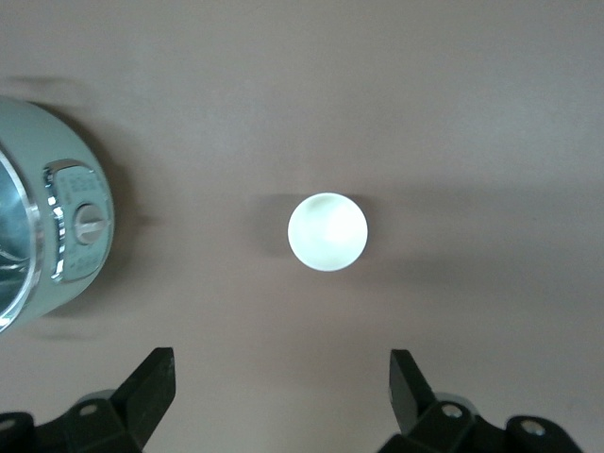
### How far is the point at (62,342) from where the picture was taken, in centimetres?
48.0

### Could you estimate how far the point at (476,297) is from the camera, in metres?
0.450

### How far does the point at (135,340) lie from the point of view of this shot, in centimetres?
47.6

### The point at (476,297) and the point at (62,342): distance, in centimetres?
53.7

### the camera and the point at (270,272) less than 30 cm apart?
No.

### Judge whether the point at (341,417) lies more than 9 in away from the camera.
Yes.

